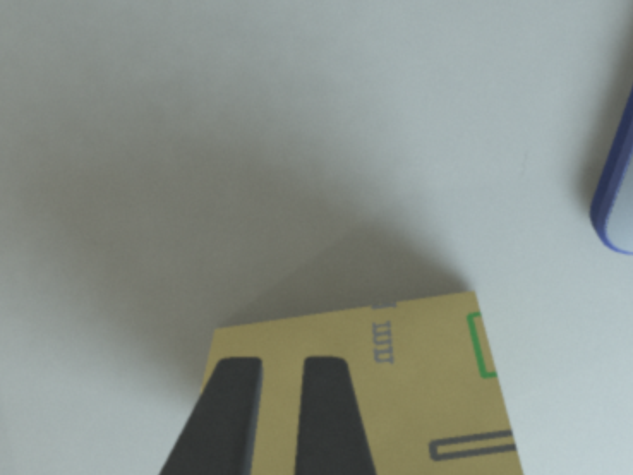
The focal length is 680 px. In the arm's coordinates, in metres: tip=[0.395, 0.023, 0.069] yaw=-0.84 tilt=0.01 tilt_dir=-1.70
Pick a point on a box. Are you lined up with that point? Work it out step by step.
Box: at (407, 419)
Going straight down, the gripper lands at: (301, 179)
Offset right in the image: about 0.023 m
Offset up in the image: about -0.037 m
Image right, in the arm's axes = (cos(yaw), sin(yaw)) = (cos(-0.84), sin(-0.84)) = (0.667, -0.745)
Image up, in the arm's axes = (-sin(yaw), cos(yaw)) = (0.745, 0.667)
Move = offset right * image right + offset up * image up = 0.023 * (0.667, -0.745) + (-0.037) * (0.745, 0.667) = (-0.012, -0.042) m
Goal = tip + move = (0.395, 0.023) + (-0.012, -0.042) = (0.383, -0.019) m
Distance to move = sqrt((-0.012)^2 + (-0.042)^2) = 0.044 m
Lined up (within 0.02 m)? 0.044 >= 0.02, so no
